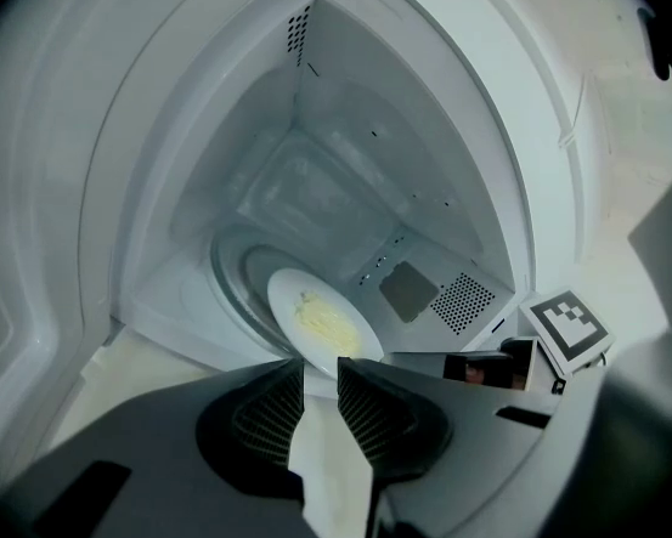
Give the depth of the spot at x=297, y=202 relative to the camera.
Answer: 32.5 centimetres
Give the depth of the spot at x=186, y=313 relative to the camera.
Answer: 10.0 centimetres
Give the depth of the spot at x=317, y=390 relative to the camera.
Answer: 15.2 centimetres
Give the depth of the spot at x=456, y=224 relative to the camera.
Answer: 20.2 centimetres
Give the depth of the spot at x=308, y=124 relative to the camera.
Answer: 22.3 centimetres
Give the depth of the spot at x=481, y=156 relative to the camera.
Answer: 7.9 centimetres
